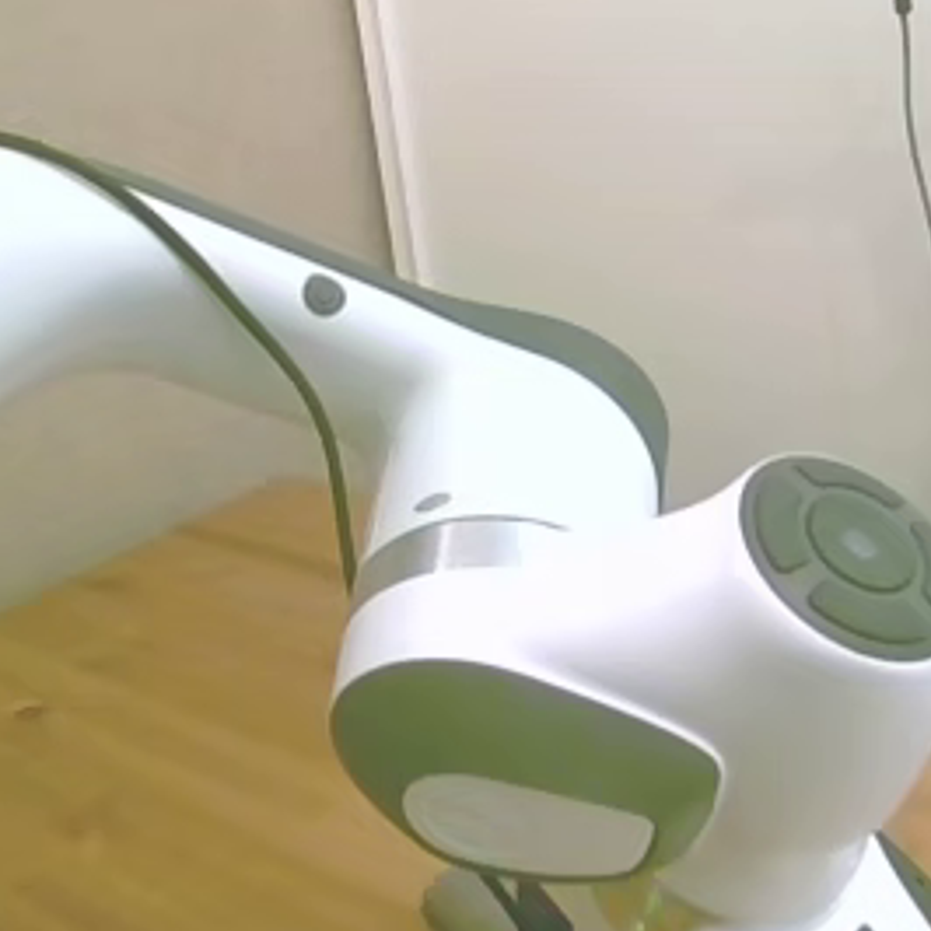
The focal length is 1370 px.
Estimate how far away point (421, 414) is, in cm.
44.4
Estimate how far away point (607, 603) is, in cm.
36.5
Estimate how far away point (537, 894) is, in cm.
56.5
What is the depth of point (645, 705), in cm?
36.4
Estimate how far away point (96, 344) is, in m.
0.413
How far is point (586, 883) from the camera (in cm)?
51.6
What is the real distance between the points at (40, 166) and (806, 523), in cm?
23.4
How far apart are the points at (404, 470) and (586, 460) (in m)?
0.057
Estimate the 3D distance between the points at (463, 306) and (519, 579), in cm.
11.7
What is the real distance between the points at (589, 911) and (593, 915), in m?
0.002
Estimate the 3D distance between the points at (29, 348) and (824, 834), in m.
0.259
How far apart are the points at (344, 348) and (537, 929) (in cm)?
29.0
